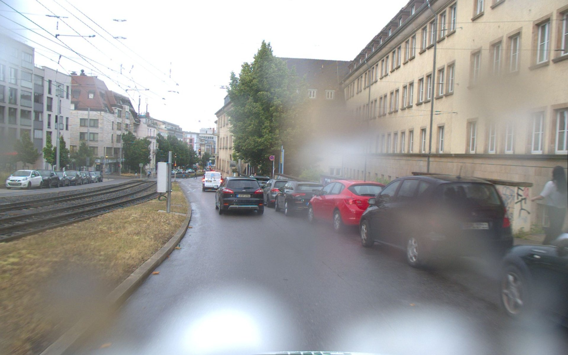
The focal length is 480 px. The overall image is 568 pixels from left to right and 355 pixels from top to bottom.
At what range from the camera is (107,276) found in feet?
21.2

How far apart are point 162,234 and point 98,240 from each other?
6.15 ft

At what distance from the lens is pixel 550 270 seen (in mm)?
4905

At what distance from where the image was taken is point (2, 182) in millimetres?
40403

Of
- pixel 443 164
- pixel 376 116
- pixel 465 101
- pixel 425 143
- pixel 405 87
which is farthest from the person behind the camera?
pixel 376 116

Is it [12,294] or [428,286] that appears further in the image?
[428,286]

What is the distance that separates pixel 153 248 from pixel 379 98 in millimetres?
45070

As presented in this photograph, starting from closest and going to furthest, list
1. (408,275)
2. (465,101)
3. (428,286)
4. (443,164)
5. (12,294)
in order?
(12,294) < (428,286) < (408,275) < (465,101) < (443,164)

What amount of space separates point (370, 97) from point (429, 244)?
49332 millimetres

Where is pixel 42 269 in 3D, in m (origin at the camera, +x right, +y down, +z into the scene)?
(-3.37, 1.23, 6.52)

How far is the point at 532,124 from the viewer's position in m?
22.1

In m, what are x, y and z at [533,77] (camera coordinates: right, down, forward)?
(11.24, -4.23, 21.95)

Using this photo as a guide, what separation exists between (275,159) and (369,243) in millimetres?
30975

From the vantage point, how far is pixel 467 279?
24.3 ft

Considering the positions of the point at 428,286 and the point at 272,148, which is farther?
the point at 272,148

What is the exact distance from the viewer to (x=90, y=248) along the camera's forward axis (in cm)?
830

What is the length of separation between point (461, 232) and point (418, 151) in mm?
30927

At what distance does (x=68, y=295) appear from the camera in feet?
17.6

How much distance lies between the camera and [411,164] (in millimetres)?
39293

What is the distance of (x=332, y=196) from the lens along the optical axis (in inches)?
567

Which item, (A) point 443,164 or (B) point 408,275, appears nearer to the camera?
(B) point 408,275

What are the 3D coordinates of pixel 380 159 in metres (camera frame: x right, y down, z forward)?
(9.59, -1.57, 49.83)

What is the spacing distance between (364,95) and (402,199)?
5200 cm
